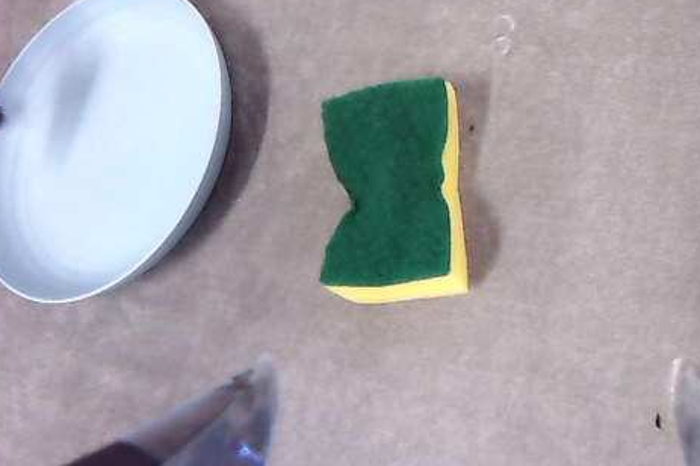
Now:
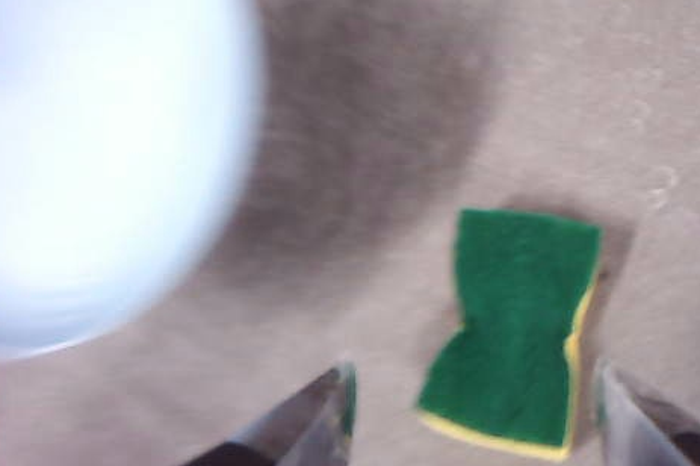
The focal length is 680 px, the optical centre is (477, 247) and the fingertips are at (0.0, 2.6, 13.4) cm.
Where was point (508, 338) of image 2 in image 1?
[386, 198]
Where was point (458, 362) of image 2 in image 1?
[350, 232]
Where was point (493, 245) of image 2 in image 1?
[354, 122]
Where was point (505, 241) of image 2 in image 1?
[363, 114]
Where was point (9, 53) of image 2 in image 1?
out of view
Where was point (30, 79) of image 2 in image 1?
out of view
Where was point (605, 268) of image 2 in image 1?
[472, 120]
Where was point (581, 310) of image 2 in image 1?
[448, 157]
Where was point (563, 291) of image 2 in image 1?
[424, 143]
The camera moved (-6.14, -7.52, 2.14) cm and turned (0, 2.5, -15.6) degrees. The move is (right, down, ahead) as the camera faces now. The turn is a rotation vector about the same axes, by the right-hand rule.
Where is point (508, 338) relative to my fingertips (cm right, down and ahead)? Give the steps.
In image 1: (386, 198)
Lens distortion: small
With the camera's turn undone = (386, 198) rotated by (0, -2.5, 15.6) degrees = (373, 171)
Shift in y = 171 − 338 = -167 px
Pixels from centre = 171 − 247 = -76 px
Depth = (focal length × move down − pixels from centre × move ahead) ÷ shift = (680 × (-7.52) − (-76) × 2.14) ÷ (-167) = (-5113.6 − (-162.64)) ÷ (-167) = -4950.96 ÷ (-167) = 29.6 cm
Right of the camera = (x − centre x) × depth ÷ focal length = (508 − 477) × 29.6 ÷ 680 = 1.3 cm
Down from the camera = (y − centre y) × depth ÷ focal length = (338 − 247) × 29.6 ÷ 680 = 4.0 cm
Offset = (right, down, depth) − fingertips = (1.3, 4.0, 29.6) − (0.0, 2.6, 13.4) = (1.3, 1.4, 16.2) cm
Would closing now pinch that exact spot? no
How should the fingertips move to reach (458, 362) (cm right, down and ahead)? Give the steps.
In image 1: (350, 232)
Lens distortion: small
With the camera's turn undone = (350, 232) rotated by (0, -2.5, 15.6) degrees = (328, 194)
Shift in y = 194 − 362 = -168 px
Pixels from centre = 194 − 247 = -53 px
Depth = (focal length × move down − pixels from centre × move ahead) ÷ shift = (680 × (-7.52) − (-53) × 2.14) ÷ (-168) = (-5113.6 − (-113.42)) ÷ (-168) = -5000.18 ÷ (-168) = 29.8 cm
Right of the camera = (x − centre x) × depth ÷ focal length = (458 − 477) × 29.8 ÷ 680 = -0.8 cm
Down from the camera = (y − centre y) × depth ÷ focal length = (362 − 247) × 29.8 ÷ 680 = 5.0 cm
Offset = (right, down, depth) − fingertips = (-0.8, 5.0, 29.8) − (0.0, 2.6, 13.4) = (-0.8, 2.4, 16.4) cm
Would closing now pinch that exact spot? no
